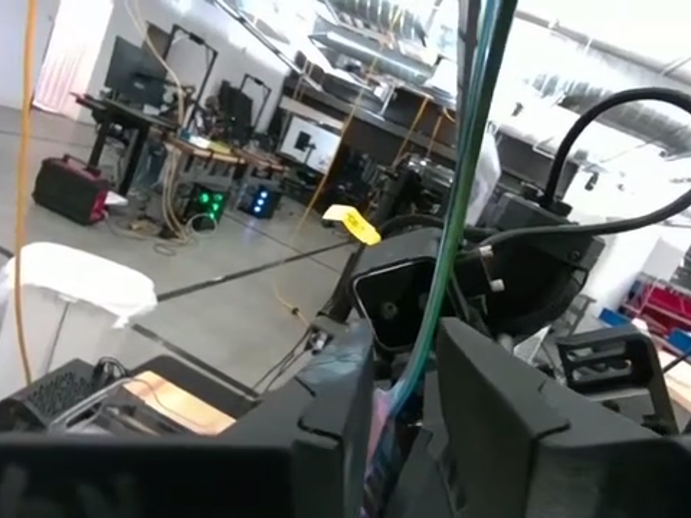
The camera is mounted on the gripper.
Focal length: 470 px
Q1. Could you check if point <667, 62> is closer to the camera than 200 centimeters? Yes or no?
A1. No

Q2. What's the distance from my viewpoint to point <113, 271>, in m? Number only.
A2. 1.795

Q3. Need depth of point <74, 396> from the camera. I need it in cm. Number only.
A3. 112.3

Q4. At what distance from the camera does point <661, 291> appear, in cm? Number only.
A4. 536.0

